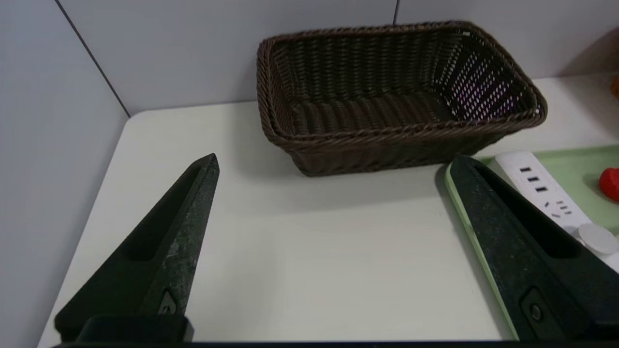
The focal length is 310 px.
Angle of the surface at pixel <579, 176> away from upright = 89 degrees
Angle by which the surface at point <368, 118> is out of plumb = 89 degrees
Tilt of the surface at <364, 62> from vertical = 7 degrees
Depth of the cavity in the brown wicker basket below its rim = 9.4 centimeters
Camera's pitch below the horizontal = 52 degrees
